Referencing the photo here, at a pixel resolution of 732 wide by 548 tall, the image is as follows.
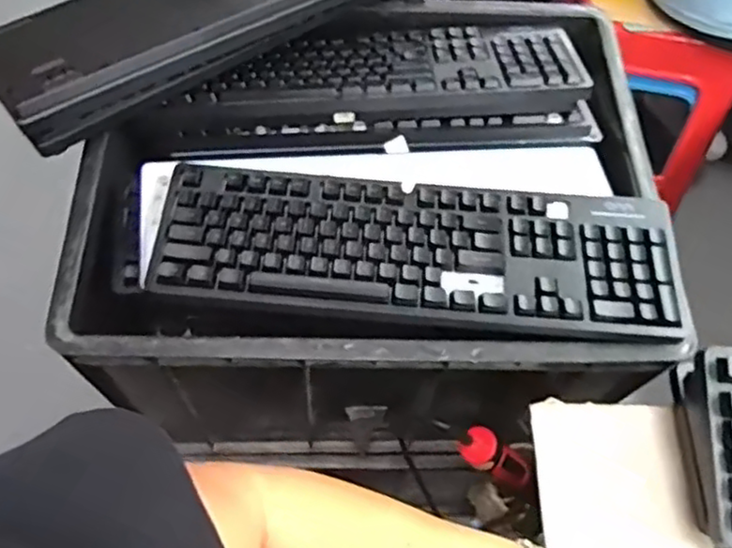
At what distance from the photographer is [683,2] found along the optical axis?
1056mm

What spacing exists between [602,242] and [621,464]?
0.186 meters

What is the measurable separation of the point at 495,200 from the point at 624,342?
0.537ft

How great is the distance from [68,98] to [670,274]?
1.710 feet

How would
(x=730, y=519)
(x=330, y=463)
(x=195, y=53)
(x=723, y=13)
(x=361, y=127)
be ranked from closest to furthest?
(x=730, y=519), (x=195, y=53), (x=361, y=127), (x=330, y=463), (x=723, y=13)

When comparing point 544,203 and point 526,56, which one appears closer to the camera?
point 544,203

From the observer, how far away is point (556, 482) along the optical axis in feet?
1.825

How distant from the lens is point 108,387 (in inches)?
24.38

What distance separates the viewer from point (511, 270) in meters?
0.576

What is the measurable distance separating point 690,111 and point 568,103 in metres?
0.655

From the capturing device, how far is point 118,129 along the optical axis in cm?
64.3

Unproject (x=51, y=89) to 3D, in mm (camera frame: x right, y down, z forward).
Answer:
(-253, -148, 553)

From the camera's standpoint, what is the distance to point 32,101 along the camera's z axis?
547mm

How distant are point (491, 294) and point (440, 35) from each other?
32.6cm

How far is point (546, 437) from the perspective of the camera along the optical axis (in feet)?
1.869

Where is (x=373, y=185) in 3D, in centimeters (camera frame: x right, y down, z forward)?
(0.7, -7.9, 61.2)

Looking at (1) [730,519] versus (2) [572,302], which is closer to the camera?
(1) [730,519]

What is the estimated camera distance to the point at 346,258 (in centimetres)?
57.1

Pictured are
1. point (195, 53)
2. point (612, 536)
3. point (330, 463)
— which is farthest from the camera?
point (330, 463)

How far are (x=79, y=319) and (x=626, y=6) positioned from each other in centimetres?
99.6

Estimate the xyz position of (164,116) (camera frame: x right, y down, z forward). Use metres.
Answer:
(-0.197, -0.154, 0.672)

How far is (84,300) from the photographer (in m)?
0.595
